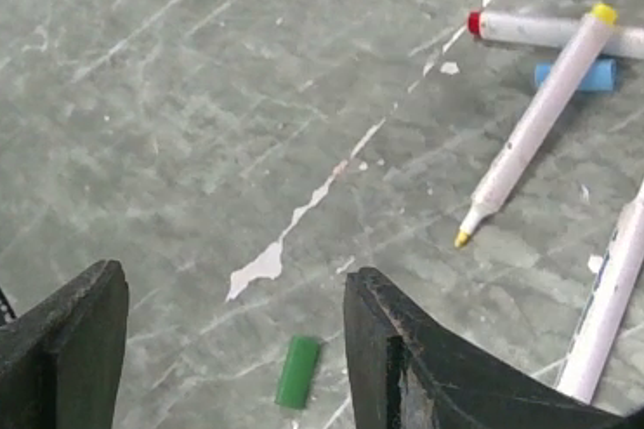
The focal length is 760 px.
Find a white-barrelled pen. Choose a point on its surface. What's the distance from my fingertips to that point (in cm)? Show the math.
Where the fingertips would meet: at (236, 282), depth ~ 14.9 cm
White-barrelled pen: at (596, 26), depth ~ 29.4 cm
Forward = object depth - fingertip depth = 29.4 - 14.9 = 14.5 cm
Right of the fingertips ~ 13.5 cm
Down from the fingertips ~ -8.2 cm
Total distance = sqrt(forward**2 + right**2 + down**2) = sqrt(14.5**2 + 13.5**2 + (-8.2)**2) = 21.4 cm
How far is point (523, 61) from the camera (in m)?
0.33
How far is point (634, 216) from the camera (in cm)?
27.9
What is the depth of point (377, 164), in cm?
35.0
